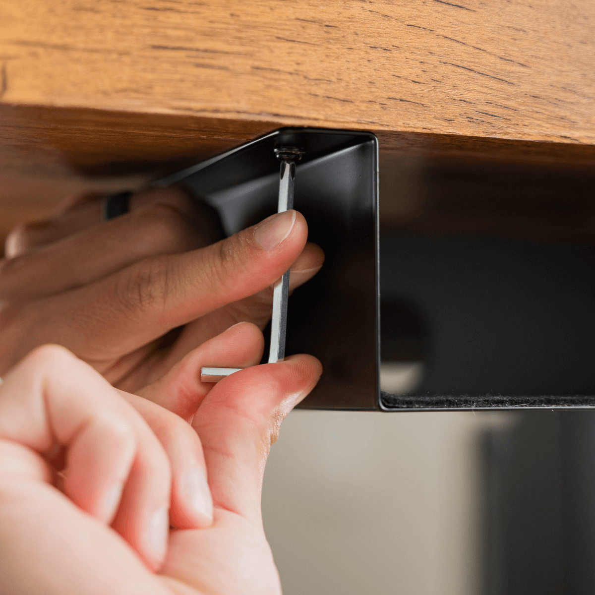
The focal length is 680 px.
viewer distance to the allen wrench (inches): 7.8
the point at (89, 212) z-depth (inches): 10.2
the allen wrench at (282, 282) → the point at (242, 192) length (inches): 1.4
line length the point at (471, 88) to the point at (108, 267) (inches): 5.5
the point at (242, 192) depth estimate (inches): 8.5
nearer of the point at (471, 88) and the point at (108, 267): point at (471, 88)
